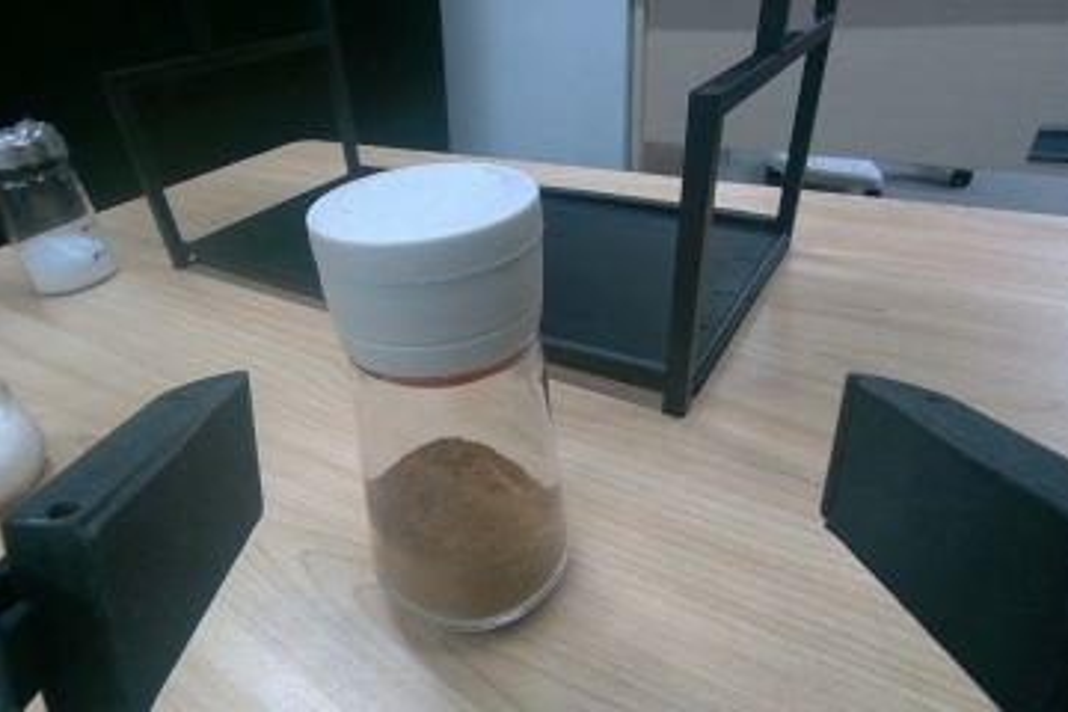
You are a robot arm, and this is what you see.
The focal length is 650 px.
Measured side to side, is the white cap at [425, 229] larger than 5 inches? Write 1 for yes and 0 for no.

0

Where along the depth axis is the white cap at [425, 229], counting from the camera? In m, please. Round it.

The depth is 0.15 metres.

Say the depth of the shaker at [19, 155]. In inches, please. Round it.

19 inches or so.

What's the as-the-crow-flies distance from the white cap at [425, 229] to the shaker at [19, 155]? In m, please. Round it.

The distance is about 0.47 metres.

